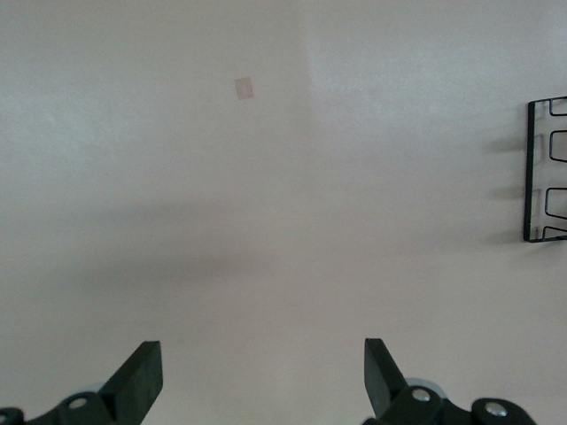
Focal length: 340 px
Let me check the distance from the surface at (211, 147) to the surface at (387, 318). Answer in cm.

It comes to 41.0 centimeters.

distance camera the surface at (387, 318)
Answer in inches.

23.3 inches.

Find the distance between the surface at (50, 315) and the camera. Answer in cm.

Its depth is about 57.9 centimeters.

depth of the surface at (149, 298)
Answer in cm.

57.6 centimeters.

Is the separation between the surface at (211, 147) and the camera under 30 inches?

Yes

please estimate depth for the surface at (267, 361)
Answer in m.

0.605 meters from the camera.

